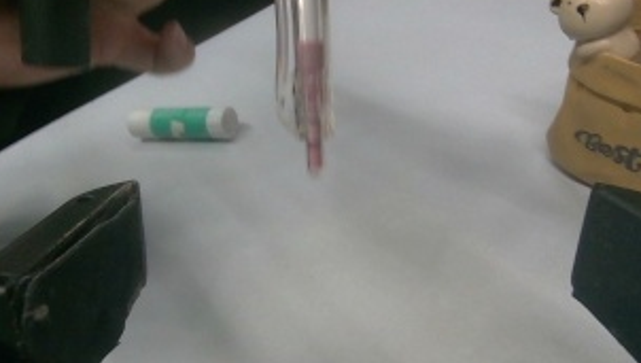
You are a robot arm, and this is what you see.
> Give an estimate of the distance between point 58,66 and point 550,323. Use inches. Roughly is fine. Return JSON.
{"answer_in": 9}
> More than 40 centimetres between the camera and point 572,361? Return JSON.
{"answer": false}
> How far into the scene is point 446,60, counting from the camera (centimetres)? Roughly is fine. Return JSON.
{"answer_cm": 37}
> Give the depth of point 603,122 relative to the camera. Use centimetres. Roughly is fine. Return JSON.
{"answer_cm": 21}
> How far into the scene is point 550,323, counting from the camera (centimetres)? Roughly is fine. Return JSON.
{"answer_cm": 20}
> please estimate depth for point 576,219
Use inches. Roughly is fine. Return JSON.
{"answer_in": 9}
